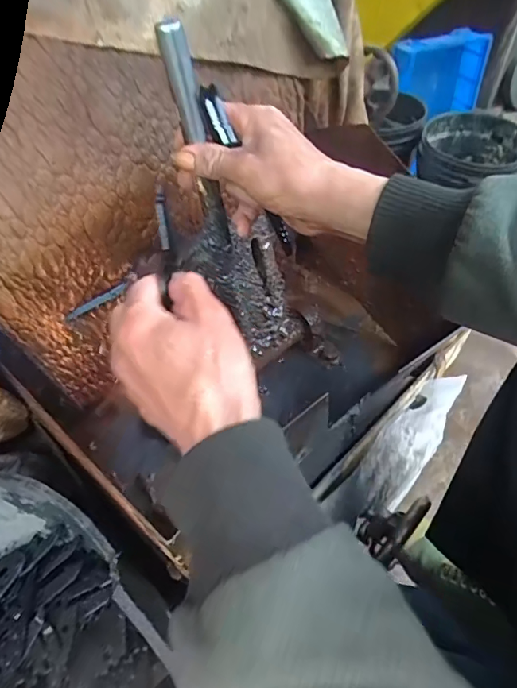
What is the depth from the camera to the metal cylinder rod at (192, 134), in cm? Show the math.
Opposite edges: (166, 18), (221, 239)
True size parallel to the image plane ≈ 18.3 cm
Apparent size = √((221 − 166)² + (239 − 18)²) = 228 px
Focal length ≈ 460 px
Distance = focal length × true size / apparent size = 460 × 18.3 / 228 = 36.9 cm
